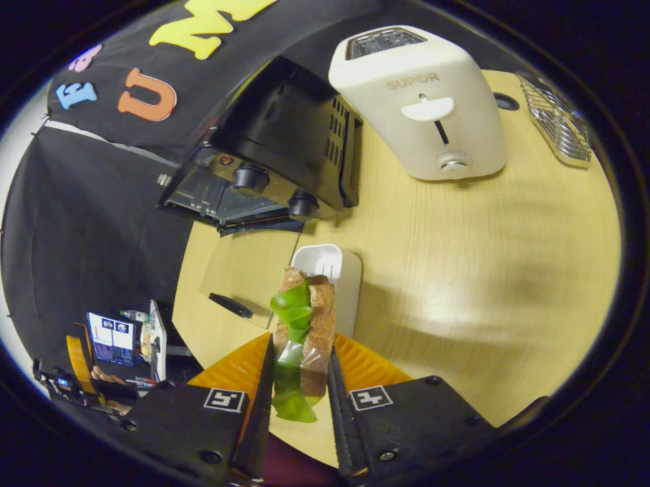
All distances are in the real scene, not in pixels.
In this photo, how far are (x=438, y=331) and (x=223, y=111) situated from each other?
0.26m

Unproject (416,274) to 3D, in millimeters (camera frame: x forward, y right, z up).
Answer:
(187, 86, -31)

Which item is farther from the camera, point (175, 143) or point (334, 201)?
point (175, 143)

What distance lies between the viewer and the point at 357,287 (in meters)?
0.21

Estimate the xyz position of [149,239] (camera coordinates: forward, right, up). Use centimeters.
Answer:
(99.4, -103.8, 3.3)

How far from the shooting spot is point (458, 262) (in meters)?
0.17

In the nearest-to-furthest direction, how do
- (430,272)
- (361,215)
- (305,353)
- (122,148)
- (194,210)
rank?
(305,353), (430,272), (361,215), (194,210), (122,148)

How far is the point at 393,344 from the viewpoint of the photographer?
0.569 feet

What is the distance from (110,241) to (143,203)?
0.34m

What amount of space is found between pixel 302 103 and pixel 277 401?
27.7 cm

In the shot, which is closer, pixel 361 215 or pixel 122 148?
pixel 361 215

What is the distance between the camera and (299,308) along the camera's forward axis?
0.358ft

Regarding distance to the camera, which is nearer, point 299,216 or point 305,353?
point 305,353

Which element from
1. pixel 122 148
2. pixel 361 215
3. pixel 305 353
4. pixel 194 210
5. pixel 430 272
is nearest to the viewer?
pixel 305 353

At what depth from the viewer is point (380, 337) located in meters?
0.18

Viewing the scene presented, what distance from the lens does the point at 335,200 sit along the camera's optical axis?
0.22 m

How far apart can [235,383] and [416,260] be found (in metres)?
0.18

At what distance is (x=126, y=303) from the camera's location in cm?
83.9

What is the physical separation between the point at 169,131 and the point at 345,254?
860 millimetres

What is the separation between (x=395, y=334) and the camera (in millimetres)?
177

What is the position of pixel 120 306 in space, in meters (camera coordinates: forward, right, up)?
(0.809, -1.194, -0.429)

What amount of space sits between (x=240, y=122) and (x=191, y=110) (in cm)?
67.5

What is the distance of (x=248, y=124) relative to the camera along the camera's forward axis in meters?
0.13
